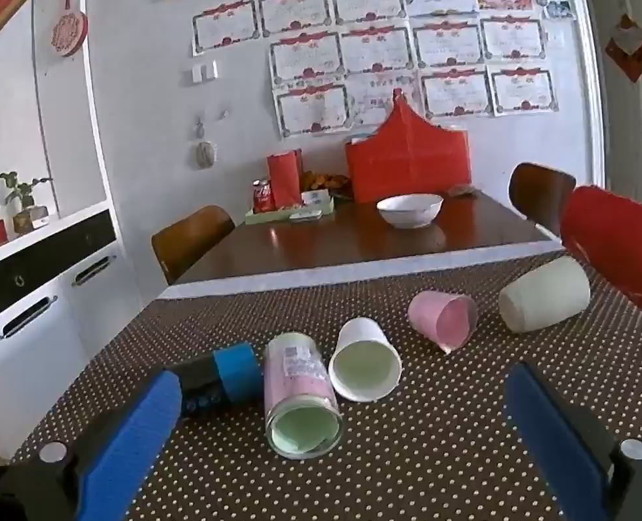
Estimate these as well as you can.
Which has the larger depth value, the point at 520,187 or the point at 594,331? Answer: the point at 520,187
Tell me the depth offset from the point at 237,484 to the point at 370,54. Answer: 3.5 ft
Is the point at 423,124 further back in the scene than the point at 170,135? Answer yes or no. Answer: no
the depth at the point at 438,314? Answer: 1.5 ft
Roughly how far is the point at 370,54 from the point at 520,187 in the actual scene? Answer: 2.4 ft
